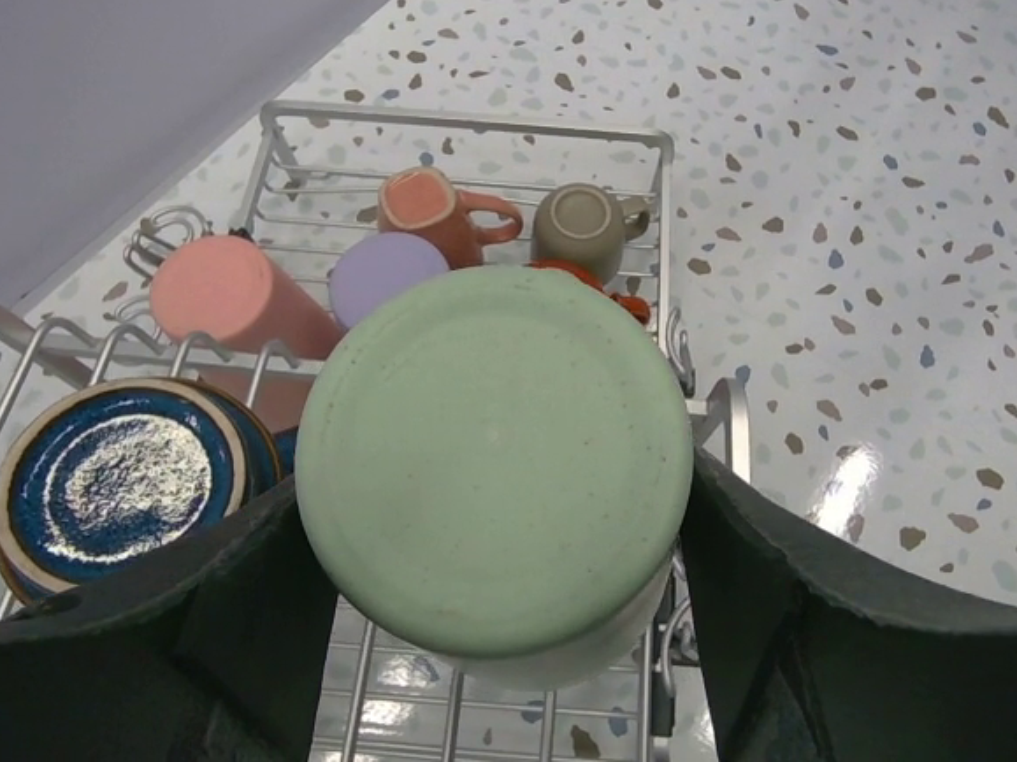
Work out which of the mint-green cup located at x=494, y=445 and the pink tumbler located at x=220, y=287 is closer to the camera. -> mint-green cup
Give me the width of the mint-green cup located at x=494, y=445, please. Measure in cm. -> 6.0
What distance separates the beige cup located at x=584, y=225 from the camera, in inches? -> 17.4
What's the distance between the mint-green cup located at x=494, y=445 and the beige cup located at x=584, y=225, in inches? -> 13.9
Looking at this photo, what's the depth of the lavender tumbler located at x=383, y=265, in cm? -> 34.0
